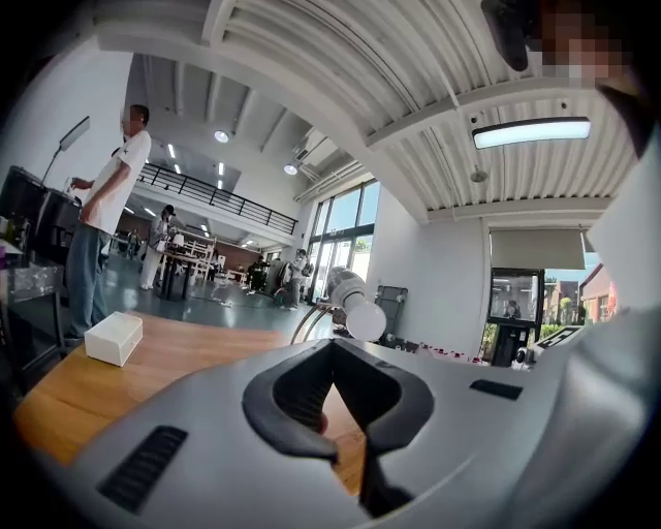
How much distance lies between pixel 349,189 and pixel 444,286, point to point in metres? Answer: 4.45
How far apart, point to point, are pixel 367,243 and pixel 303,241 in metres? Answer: 2.93
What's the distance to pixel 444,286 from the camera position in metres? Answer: 2.26
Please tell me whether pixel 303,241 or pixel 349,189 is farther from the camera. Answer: pixel 303,241
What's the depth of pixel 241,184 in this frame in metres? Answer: 5.28
